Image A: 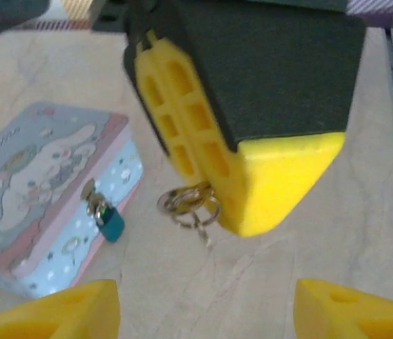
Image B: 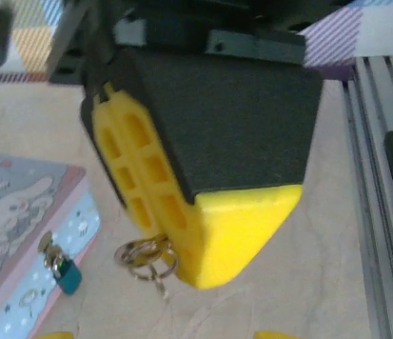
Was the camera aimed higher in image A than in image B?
no
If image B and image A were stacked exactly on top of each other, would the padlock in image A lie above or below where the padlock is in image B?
above
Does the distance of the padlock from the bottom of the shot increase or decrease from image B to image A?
increase
